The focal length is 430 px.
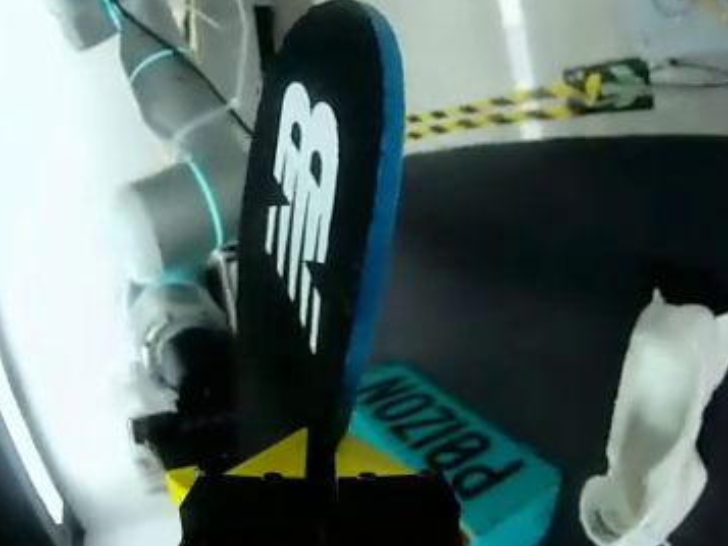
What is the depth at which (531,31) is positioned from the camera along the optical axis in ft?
3.79

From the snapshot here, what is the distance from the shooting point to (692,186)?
28.9 centimetres

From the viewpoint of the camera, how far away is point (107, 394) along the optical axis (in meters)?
2.74

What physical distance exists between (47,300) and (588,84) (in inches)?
128.83

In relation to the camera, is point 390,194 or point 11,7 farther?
point 11,7

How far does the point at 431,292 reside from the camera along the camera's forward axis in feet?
2.21

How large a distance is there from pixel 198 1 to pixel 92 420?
3.13m

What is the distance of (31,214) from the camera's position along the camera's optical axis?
228.1cm

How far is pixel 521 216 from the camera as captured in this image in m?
0.48

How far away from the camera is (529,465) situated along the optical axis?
500mm

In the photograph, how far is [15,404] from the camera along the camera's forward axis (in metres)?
2.22

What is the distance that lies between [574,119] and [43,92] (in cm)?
309.5

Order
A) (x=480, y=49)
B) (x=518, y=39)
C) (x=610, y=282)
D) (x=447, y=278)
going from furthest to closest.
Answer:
(x=480, y=49) > (x=518, y=39) > (x=447, y=278) > (x=610, y=282)

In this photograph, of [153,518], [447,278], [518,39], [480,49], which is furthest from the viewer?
[153,518]

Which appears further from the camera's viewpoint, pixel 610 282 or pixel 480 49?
pixel 480 49

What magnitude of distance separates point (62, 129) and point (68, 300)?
1.21 m

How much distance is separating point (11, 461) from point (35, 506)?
1.493 feet

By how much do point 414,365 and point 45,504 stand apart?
130.83 inches

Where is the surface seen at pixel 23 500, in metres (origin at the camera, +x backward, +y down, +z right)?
(-2.232, 1.830, -2.625)

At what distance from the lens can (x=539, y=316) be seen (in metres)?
0.48

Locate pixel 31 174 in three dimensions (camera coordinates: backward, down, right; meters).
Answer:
(-2.231, -0.679, -2.244)

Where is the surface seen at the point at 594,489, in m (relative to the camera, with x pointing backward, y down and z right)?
(-0.279, 0.173, 0.189)

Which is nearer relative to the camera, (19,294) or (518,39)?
(518,39)
